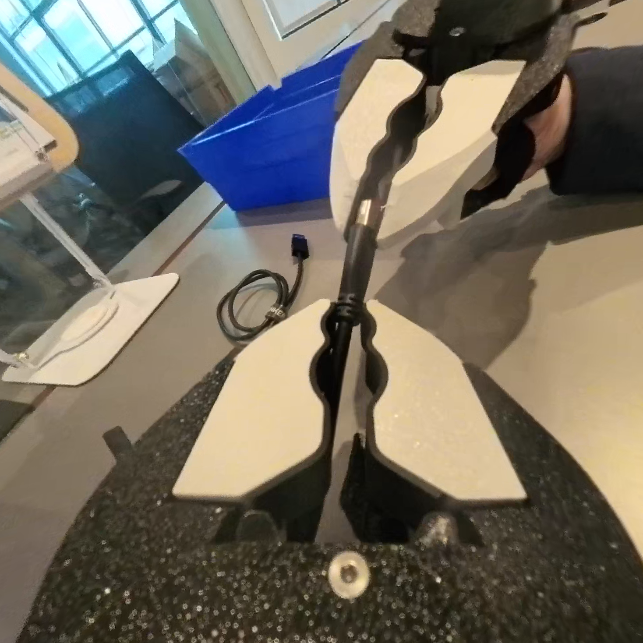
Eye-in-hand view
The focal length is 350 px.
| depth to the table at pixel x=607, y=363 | 15 centimetres. |
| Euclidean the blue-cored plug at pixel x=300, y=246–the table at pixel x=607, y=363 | 26 centimetres. |
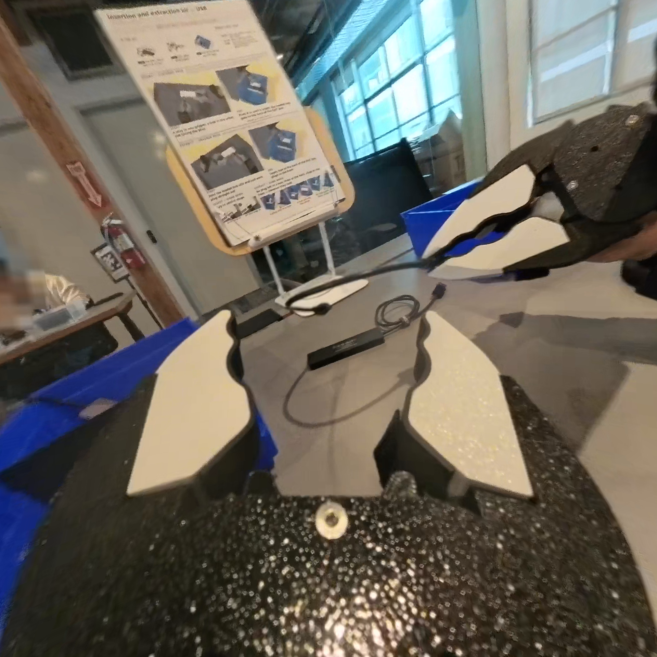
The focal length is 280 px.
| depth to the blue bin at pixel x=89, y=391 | 38 centimetres. |
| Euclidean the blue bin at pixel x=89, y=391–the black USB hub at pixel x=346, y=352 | 36 centimetres. |
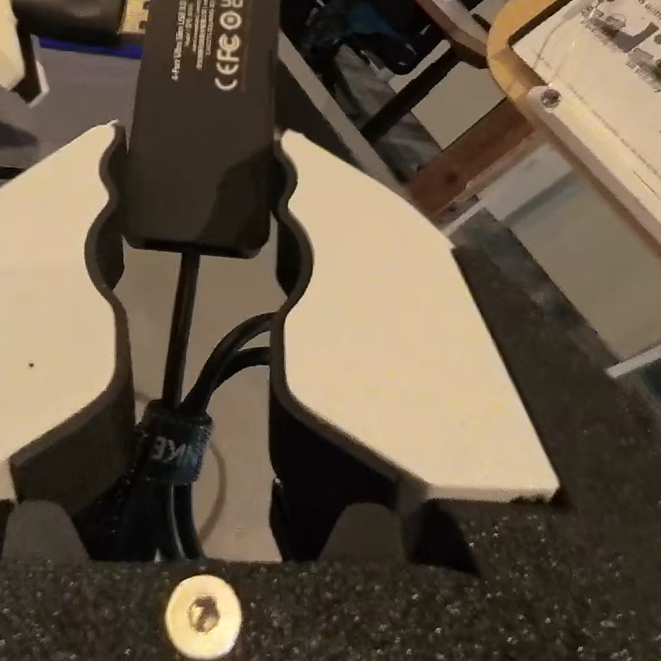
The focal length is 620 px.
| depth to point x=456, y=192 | 259 centimetres. |
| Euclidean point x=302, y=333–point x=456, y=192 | 262 centimetres. |
